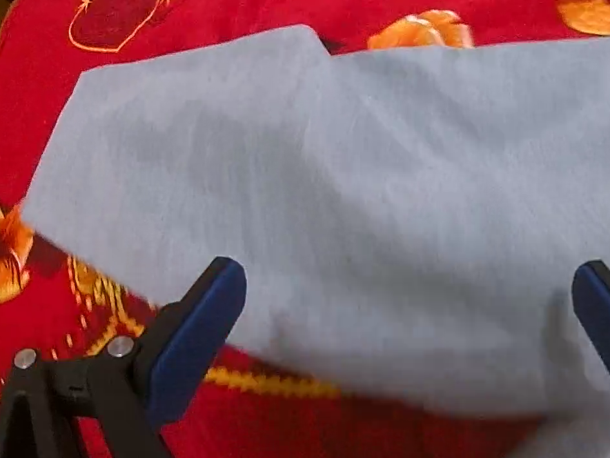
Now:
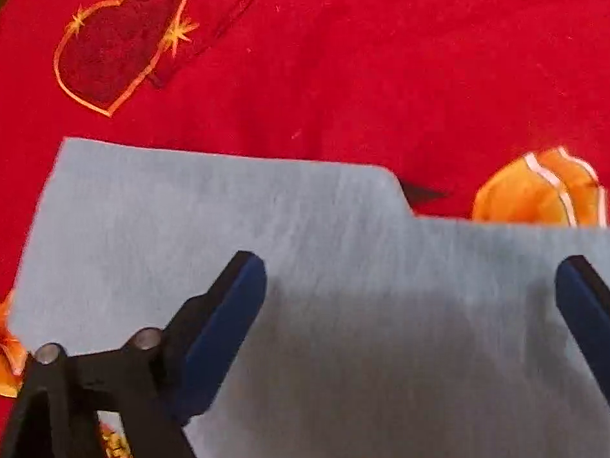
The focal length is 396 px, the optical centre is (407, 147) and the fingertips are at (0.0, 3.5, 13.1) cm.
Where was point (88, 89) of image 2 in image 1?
[98, 40]
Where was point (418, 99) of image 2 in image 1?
out of view
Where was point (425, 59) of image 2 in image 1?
out of view
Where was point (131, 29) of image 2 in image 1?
out of view
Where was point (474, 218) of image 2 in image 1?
[369, 49]
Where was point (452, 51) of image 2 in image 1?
out of view
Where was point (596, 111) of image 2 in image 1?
out of view
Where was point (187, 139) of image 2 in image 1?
[176, 46]
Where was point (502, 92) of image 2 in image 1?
out of view
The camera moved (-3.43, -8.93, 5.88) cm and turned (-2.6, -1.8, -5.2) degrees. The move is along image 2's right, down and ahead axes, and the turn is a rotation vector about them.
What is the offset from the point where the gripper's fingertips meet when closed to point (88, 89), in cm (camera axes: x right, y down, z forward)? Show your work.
In image 1: (98, 40)
Lens distortion: too large to triangulate
Estimated depth ~ 20.4 cm
Right of the camera ~ -21.8 cm
Down from the camera ~ -4.0 cm
From the fingertips = (right, down, depth) - fingertips = (-21.8, -4.0, 20.4) - (0.0, 3.5, 13.1) = (-21.8, -7.5, 7.3) cm
If I closed now, would that point be between the fingertips? no
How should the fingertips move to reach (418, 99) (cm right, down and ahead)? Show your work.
In image 1: out of view, so can't triangulate
Estimated depth ~ 17.2 cm
Right of the camera = (x - centre x) * depth / focal length = (418 - 407) * 17.2 / 396 = 0.5 cm
Down from the camera = (y - centre y) * depth / focal length = (99 - 147) * 17.2 / 396 = -2.1 cm
From the fingertips = (right, down, depth) - fingertips = (0.5, -2.1, 17.2) - (0.0, 3.5, 13.1) = (0.5, -5.6, 4.1) cm
If I closed now, would that point be between the fingertips? no
